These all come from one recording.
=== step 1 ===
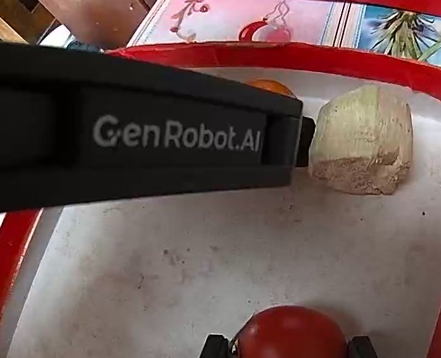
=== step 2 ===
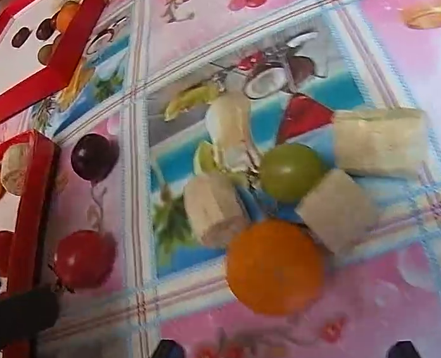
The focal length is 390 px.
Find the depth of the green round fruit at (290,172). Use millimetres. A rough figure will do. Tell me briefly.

Around 154 mm.

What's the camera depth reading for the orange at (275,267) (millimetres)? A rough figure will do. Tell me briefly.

Around 130 mm.

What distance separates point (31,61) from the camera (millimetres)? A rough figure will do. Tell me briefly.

Around 403 mm.

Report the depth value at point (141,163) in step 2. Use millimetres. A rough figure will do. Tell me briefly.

231 mm or so.

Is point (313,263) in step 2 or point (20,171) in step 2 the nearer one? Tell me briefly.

Point (313,263) in step 2, by the look of it.

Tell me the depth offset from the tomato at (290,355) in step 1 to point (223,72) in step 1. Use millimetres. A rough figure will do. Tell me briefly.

93 mm behind.

